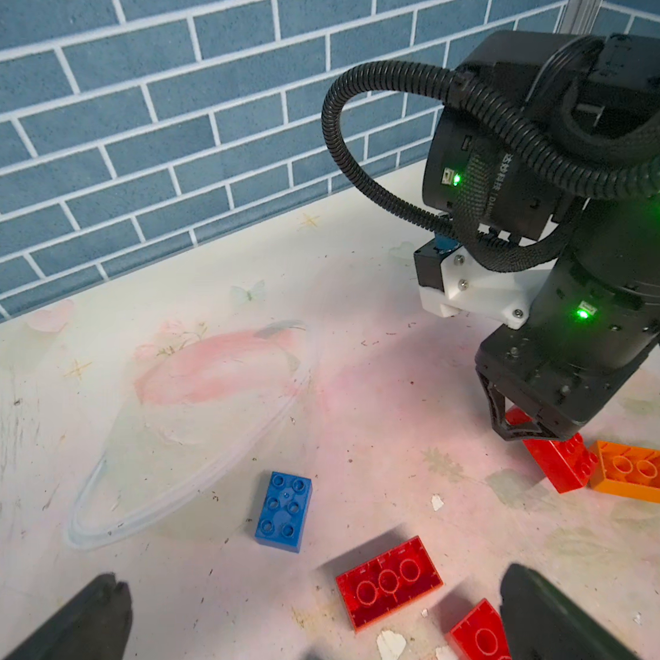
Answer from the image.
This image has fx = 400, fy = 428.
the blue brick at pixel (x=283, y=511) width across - 1.3 inches.
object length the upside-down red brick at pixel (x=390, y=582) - 2.5 inches.
